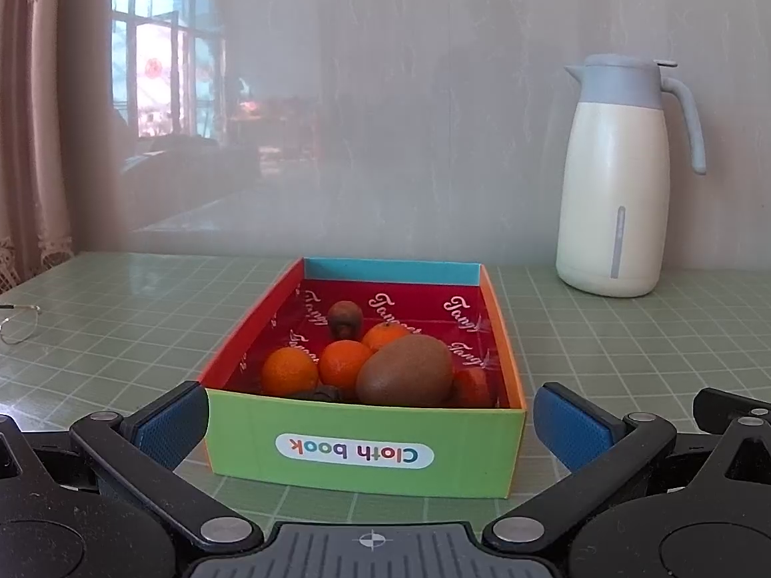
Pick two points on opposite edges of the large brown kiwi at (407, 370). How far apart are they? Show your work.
True size ~ 5.4 cm
Opposite edges: (360, 370), (452, 370)
Size in pixels = 452 - 360 = 92 px
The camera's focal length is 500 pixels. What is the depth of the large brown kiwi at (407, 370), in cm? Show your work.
Distance from the camera = focal length * true size / size in pixels = 500 * 5.4 / 92 = 29.3 cm
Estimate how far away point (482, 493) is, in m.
0.232
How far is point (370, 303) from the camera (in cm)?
45.4
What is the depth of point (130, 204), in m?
0.711
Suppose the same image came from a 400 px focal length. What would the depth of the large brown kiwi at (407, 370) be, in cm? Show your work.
Distance from the camera = focal length * true size / size in pixels = 400 * 5.4 / 92 = 23.5 cm
